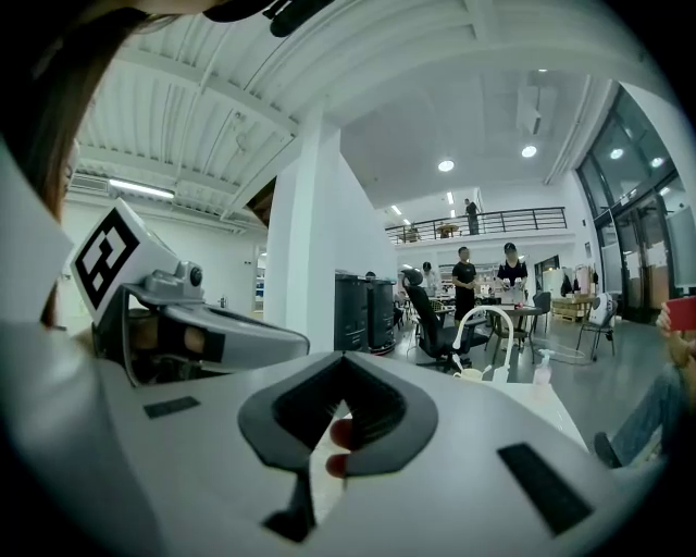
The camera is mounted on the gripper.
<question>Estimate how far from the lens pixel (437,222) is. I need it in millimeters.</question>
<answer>5997 millimeters</answer>
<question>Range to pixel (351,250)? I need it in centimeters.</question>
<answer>276.4 centimeters</answer>
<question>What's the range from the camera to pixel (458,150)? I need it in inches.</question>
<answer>155.2 inches</answer>
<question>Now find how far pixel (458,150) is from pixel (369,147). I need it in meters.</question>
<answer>2.946 meters</answer>
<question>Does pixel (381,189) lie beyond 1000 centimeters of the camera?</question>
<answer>no</answer>
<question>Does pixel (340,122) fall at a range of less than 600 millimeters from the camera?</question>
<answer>no</answer>
